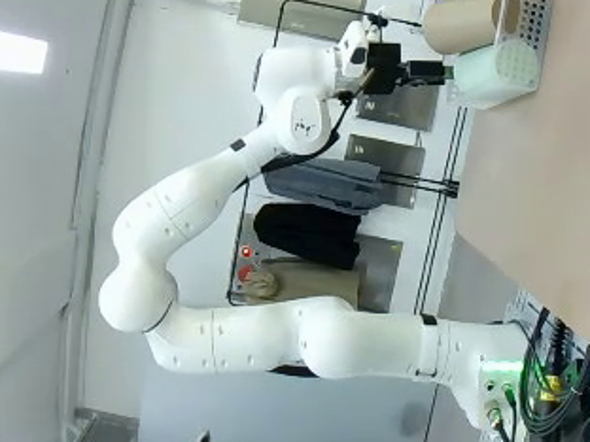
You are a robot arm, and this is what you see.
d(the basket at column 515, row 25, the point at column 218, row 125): 11.9 ft
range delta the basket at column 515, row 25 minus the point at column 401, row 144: -11.4 ft
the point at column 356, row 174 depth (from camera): 14.0 ft
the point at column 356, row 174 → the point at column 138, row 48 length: 5.4 ft
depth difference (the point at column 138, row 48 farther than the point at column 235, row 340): 10.7 ft
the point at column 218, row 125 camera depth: 14.4 ft
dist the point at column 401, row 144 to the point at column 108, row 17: 6.7 ft
